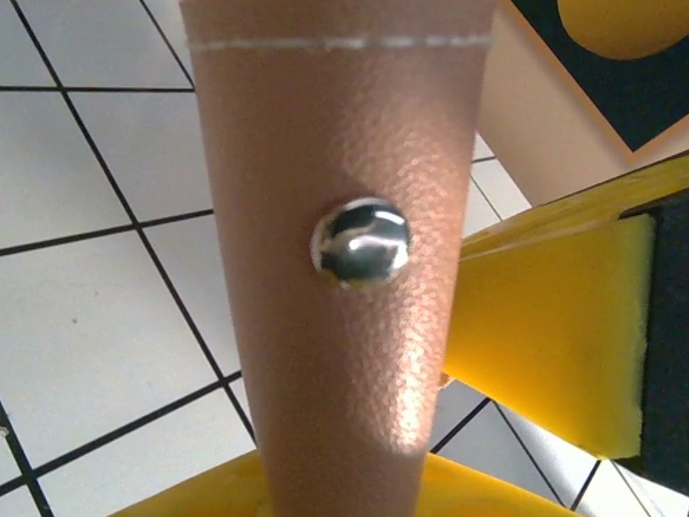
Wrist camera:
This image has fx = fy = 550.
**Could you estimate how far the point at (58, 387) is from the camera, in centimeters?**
23.2

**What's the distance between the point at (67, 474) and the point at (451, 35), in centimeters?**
24.1

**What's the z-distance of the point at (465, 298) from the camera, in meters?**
0.092

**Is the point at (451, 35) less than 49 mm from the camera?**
yep

